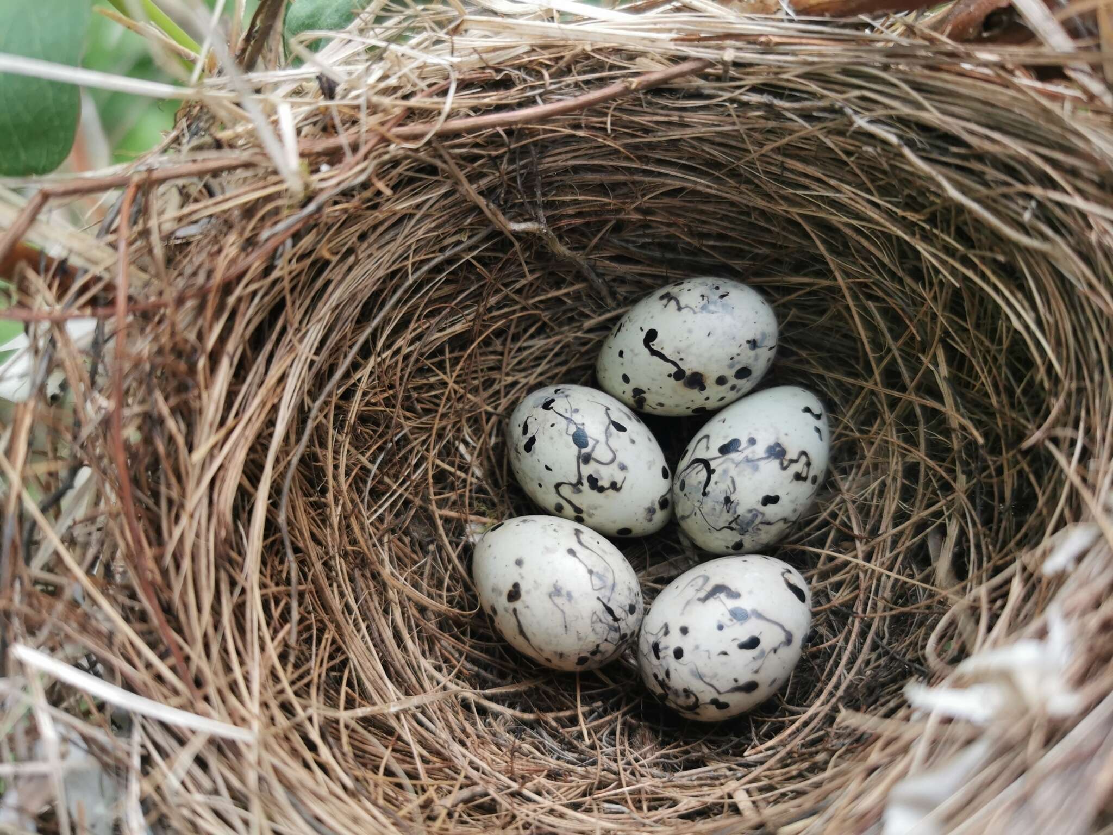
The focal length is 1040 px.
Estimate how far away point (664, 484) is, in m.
0.119
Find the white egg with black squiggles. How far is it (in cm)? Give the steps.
Pixel: (725, 635)
Opposite edges: (654, 692), (798, 574)
Size in the image = sqrt((798 - 654)^2 + (692 - 574)^2) = 186 px
Physical size: about 1.9 cm
Distance from the camera = focal length * physical size / size in the image = 1040 * 1.9 / 186 = 10.6 cm
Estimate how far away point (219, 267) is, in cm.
9.3
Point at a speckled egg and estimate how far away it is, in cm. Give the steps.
Pixel: (689, 348)
Opposite edges: (600, 379), (776, 318)
Size in the image = sqrt((776 - 600)^2 + (379 - 318)^2) = 186 px
Physical size: about 2.1 cm
Distance from the camera = focal length * physical size / size in the image = 1040 * 2.1 / 186 = 11.7 cm
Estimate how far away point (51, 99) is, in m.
0.094
